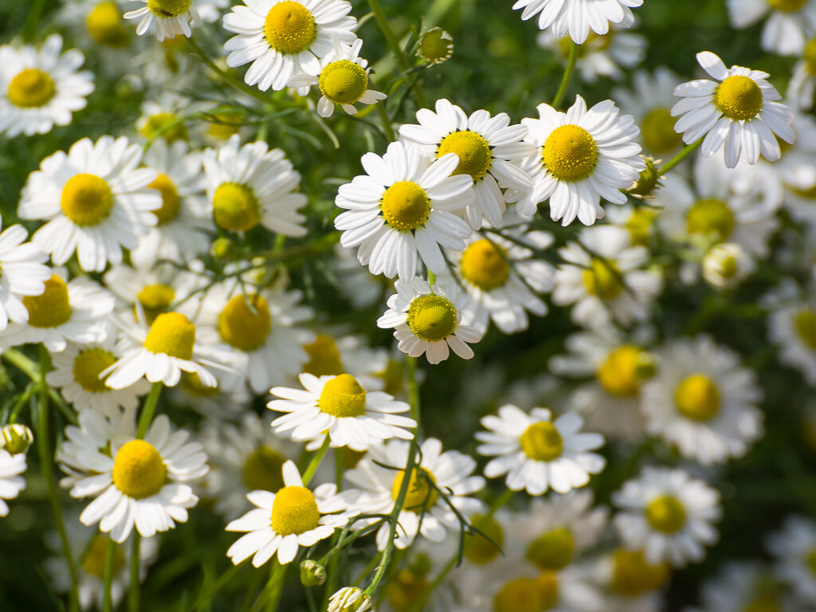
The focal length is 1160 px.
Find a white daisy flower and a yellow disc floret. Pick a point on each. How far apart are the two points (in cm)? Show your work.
White daisy flower: pixel (339, 412), depth: about 16.7 cm
Yellow disc floret: pixel (139, 470), depth: about 17.6 cm
Difference in the image plane: about 3.2 cm
Depth difference = 17.6 - 16.7 = 0.9 cm
Straight-line distance = sqrt(difference in the image plane^2 + depth difference^2) = sqrt(3.2^2 + 0.9^2) = 3.3 cm
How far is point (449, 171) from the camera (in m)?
0.158
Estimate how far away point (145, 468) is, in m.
0.176
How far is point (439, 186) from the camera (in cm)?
16.0
